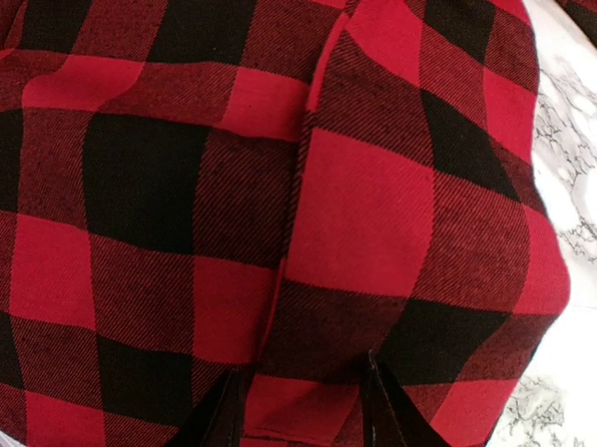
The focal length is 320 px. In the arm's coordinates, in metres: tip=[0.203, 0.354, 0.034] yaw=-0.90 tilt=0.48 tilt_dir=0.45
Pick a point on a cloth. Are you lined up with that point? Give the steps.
Cloth: pixel (283, 188)
Spot straight below the gripper: (293, 380)
Gap right in the image ≈ -0.003 m
Gap up in the image ≈ 0.060 m
Image right, in the arm's axes = (cos(yaw), sin(yaw)) = (cos(-0.90), sin(-0.90)) = (0.622, -0.783)
Image up, in the arm's axes = (-sin(yaw), cos(yaw)) = (0.783, 0.622)
Move = gap right · image right + gap up · image up = -0.003 · (0.622, -0.783) + 0.060 · (0.783, 0.622) = (0.045, 0.040) m
Target = tip + move = (0.203, 0.354) + (0.045, 0.040) = (0.248, 0.394) m
Distance to move = √(0.045² + 0.040²) = 0.060 m
Lined up (within 0.02 m)? 0.060 ≥ 0.02, so no
